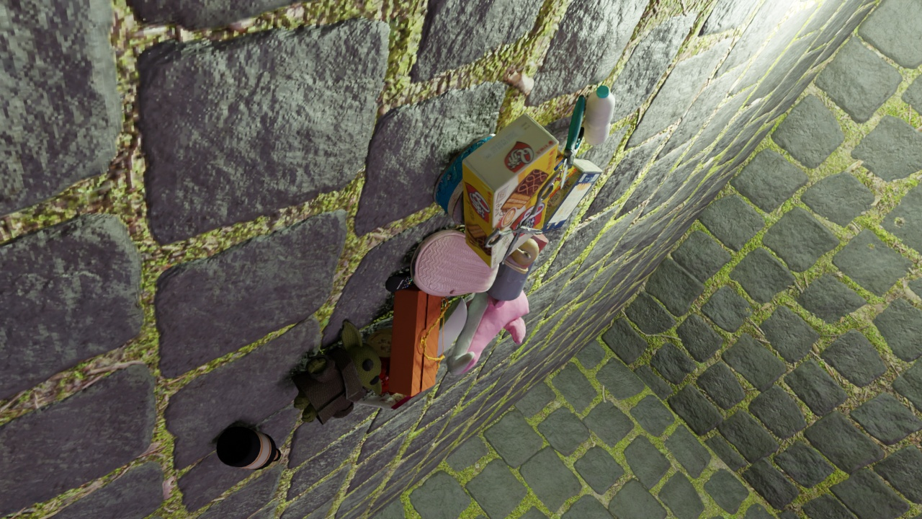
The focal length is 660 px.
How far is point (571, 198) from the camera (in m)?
1.213
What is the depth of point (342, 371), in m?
1.011
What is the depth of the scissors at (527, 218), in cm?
89.2
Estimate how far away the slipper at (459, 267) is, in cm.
107.9
